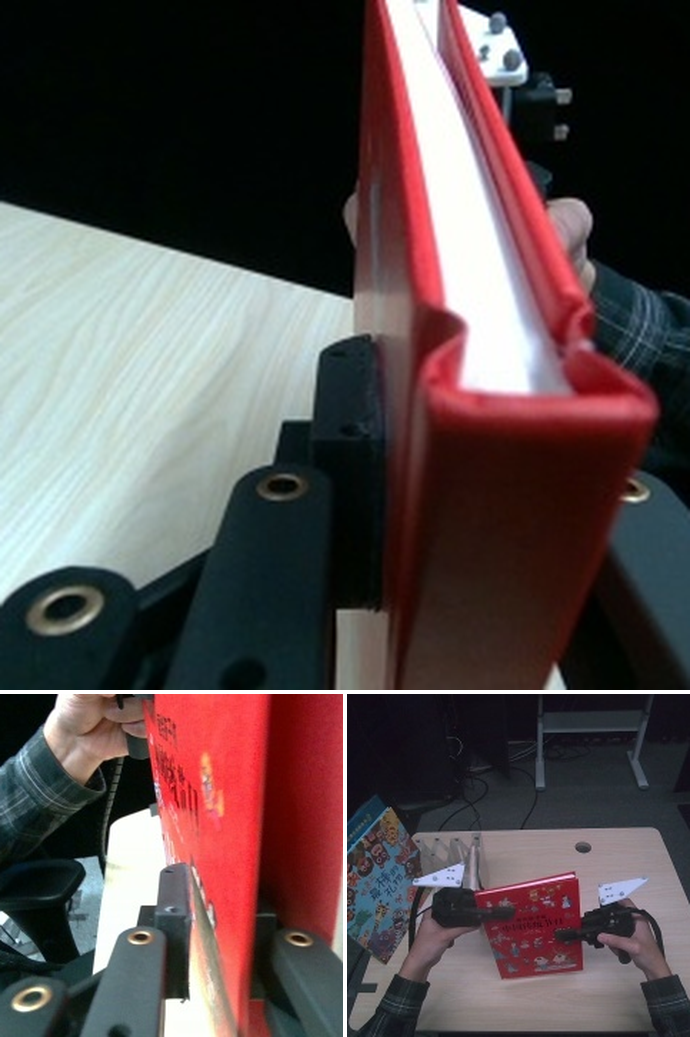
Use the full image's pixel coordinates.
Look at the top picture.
The spot at x=62, y=180 is farther from the camera than the spot at x=539, y=99 by 118.4 cm.
Between the spot at x=150, y=196 and the spot at x=556, y=321, the one closer to the camera is the spot at x=556, y=321.
Between the spot at x=208, y=305 and the red book at x=498, y=432, the distance is 50.6 cm.
The photo places the red book at x=498, y=432 at a depth of 4.4 cm.
The spot at x=208, y=305 is at a depth of 53.3 cm.
From the lens, the spot at x=113, y=260 is about 56.5 cm away.
The spot at x=251, y=568 has a depth from the camera of 6.2 cm.
